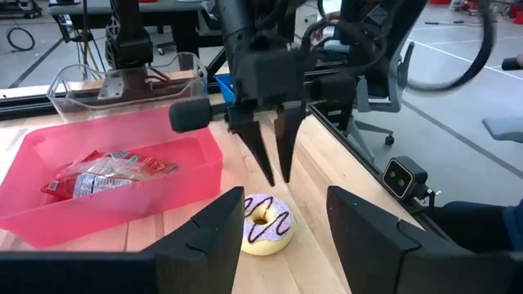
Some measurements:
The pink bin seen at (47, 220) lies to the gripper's left.
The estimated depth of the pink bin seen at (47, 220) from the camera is 28.4cm.
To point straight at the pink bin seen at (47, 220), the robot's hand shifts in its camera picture down.
